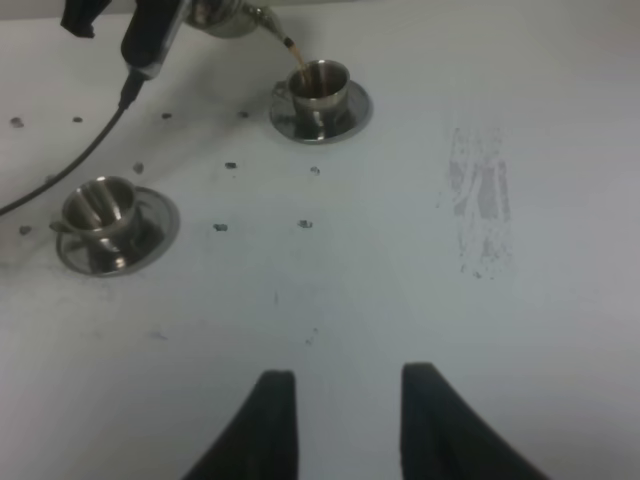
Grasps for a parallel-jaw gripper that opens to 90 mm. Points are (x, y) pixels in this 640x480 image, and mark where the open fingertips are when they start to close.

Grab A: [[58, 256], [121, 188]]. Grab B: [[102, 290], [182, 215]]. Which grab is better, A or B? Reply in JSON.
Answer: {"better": "A", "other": "slips"}

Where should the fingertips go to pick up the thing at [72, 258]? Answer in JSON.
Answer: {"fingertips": [[59, 258], [161, 209]]}

